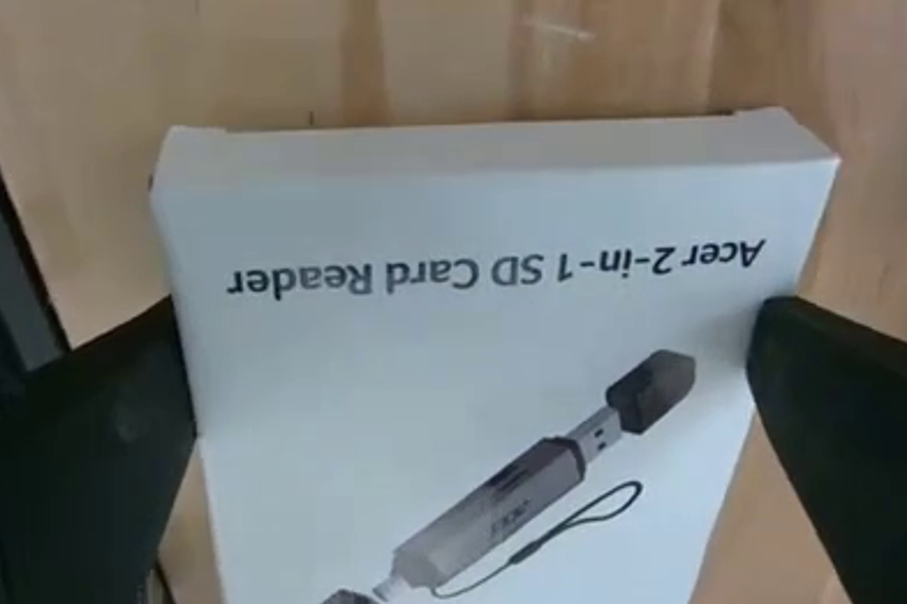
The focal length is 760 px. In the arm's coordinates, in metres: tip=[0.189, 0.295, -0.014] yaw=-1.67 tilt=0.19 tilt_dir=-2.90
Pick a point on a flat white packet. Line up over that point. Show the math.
Flat white packet: at (484, 359)
Going straight down, the gripper lands at: (497, 336)
Gap right in the picture ≈ -0.003 m
Gap up in the picture ≈ 0.003 m
Picture right, in the arm's axes = (cos(yaw), sin(yaw)) = (cos(-1.67), sin(-1.67)) = (-0.099, -0.995)
Picture up, in the arm's axes = (-sin(yaw), cos(yaw)) = (0.995, -0.099)
Move = gap right × picture right + gap up × picture up = -0.003 × (-0.099, -0.995) + 0.003 × (0.995, -0.099) = (0.003, 0.003) m
Target = tip + move = (0.189, 0.295) + (0.003, 0.003) = (0.192, 0.298) m
Distance to move = √(0.003² + 0.003²) = 0.004 m
Lined up to begin with (within 0.02 m)? 0.004 < 0.02, so yes
